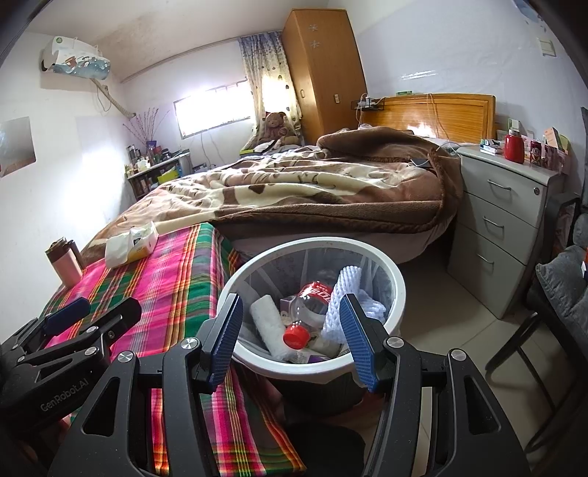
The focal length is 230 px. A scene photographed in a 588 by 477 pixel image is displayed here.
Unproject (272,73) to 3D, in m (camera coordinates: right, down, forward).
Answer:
(-0.188, -2.038, 2.139)

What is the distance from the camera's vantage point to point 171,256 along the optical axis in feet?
1.438

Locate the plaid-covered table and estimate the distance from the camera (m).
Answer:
[176, 278], 0.363 m

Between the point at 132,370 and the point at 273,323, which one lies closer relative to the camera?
the point at 132,370

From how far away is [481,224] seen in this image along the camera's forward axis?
0.608m

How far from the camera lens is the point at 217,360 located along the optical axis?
0.078m

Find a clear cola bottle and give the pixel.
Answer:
(312, 297)

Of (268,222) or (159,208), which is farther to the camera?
(159,208)

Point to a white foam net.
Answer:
(341, 293)

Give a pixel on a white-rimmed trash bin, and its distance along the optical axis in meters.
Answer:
(398, 289), 0.240 meters

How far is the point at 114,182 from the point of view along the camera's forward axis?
5.922 ft

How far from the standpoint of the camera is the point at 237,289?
0.326 metres

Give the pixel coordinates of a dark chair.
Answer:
(558, 293)

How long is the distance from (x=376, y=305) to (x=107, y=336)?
0.271 meters

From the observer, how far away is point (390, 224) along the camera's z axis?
0.611m

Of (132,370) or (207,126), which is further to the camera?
(207,126)

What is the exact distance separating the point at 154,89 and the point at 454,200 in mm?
3218

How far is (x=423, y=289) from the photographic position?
0.842 metres

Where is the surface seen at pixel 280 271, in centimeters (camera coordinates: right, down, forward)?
(-1.3, 4.7, 38.9)

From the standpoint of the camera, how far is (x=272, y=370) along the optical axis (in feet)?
0.614

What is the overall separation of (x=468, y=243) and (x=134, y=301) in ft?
3.302

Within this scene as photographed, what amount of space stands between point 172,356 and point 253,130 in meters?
2.734
